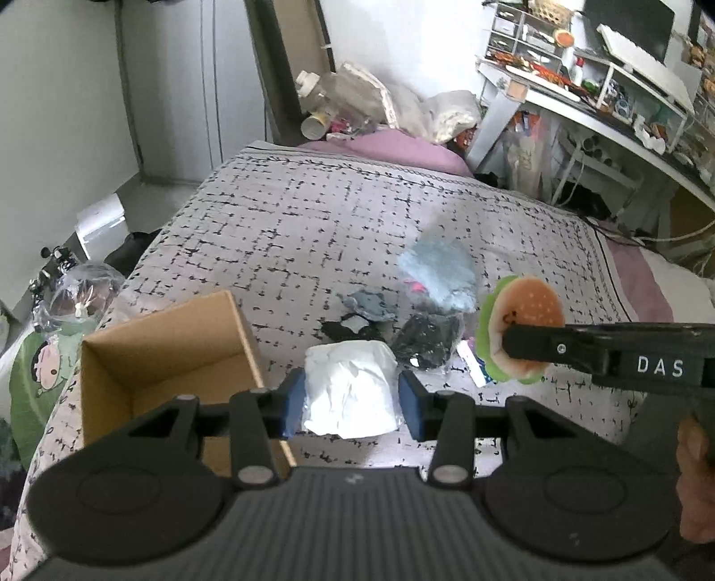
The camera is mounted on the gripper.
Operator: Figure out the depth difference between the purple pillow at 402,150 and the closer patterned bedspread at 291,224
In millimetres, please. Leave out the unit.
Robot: 190
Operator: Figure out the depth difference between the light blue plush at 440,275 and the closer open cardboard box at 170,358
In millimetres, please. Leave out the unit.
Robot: 66
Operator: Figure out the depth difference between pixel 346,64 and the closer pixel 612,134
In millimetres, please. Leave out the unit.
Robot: 146
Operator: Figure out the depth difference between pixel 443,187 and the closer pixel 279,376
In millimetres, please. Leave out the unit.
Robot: 241
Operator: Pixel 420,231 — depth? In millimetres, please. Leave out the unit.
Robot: 488
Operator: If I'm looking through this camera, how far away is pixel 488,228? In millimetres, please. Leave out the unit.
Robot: 498
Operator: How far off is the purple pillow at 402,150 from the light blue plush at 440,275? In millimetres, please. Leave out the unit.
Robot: 427
